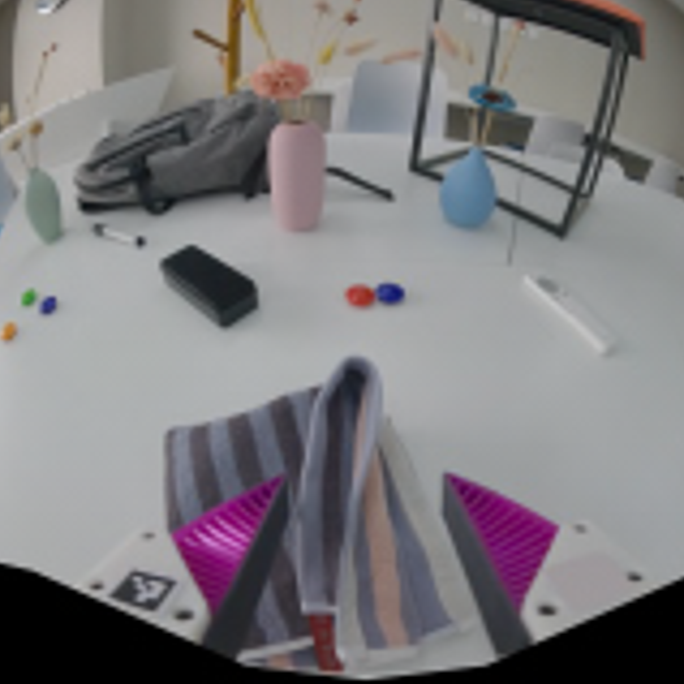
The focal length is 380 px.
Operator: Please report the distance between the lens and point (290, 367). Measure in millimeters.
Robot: 334
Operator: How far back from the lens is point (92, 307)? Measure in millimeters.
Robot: 388
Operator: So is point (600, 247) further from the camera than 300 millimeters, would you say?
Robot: yes
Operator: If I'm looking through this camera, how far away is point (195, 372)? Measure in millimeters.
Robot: 326
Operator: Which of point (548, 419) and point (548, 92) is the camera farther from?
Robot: point (548, 92)
